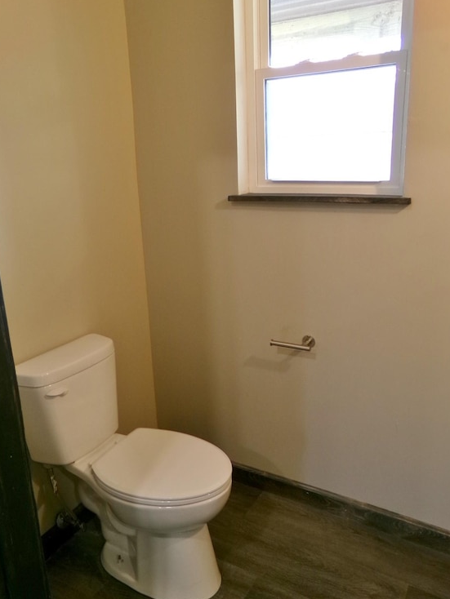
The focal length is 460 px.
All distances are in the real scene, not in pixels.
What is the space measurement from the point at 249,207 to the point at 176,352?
0.77 m

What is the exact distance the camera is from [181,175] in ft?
6.27

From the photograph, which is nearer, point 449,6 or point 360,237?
point 449,6

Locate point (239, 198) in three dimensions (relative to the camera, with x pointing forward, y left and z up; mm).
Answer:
(1784, -57, 393)

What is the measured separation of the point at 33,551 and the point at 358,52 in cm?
169

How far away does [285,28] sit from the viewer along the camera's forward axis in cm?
165

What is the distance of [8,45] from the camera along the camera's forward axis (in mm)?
1429

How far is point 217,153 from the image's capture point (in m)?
1.80

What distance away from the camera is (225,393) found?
2086mm

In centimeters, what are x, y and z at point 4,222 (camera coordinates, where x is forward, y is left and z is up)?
(150, 71, 25)

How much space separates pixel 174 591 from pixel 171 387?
0.86 metres

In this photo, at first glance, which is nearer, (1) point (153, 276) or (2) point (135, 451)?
(2) point (135, 451)

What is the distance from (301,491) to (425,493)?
20.3 inches

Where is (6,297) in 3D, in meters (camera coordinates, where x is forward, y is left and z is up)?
(1.53, 0.71, 0.01)

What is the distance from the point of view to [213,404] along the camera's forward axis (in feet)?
7.00

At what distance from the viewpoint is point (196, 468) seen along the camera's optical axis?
1540 mm

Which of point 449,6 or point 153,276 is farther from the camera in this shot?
point 153,276

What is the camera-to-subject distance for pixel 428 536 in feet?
5.76

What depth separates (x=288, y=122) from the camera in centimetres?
171

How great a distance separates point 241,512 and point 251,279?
976 millimetres

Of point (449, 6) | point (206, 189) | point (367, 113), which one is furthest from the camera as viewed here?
point (206, 189)

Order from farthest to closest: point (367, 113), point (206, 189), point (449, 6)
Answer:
1. point (206, 189)
2. point (367, 113)
3. point (449, 6)

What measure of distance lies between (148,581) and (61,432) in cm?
59
